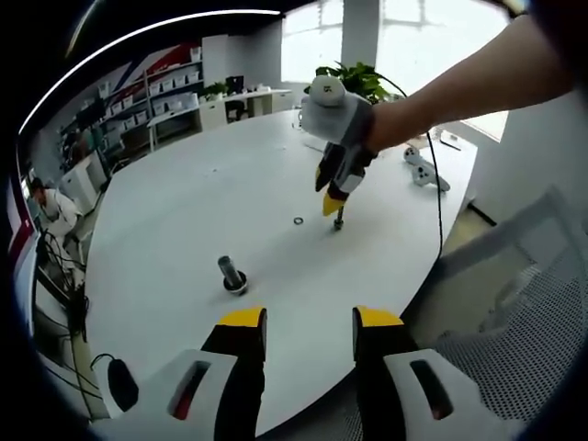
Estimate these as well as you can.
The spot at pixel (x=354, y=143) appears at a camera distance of 22.2 cm.
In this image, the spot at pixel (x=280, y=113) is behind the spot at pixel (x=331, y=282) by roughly 87.7 cm.
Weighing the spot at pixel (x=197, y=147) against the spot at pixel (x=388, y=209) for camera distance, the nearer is the spot at pixel (x=388, y=209).
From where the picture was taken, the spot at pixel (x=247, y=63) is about 398.9 cm away.
